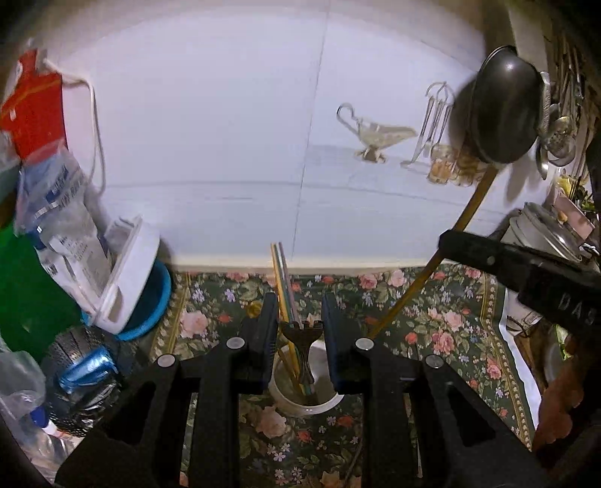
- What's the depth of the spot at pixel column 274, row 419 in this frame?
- Approx. 250 mm
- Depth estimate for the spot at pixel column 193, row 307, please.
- Approx. 374 mm
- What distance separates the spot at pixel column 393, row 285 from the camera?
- Approx. 469 mm
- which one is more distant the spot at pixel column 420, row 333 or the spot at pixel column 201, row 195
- The spot at pixel column 420, row 333
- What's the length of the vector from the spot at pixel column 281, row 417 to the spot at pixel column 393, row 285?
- Approx. 350 mm
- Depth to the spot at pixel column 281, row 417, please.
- Approx. 253 mm
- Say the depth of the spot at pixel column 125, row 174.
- Approx. 282 mm
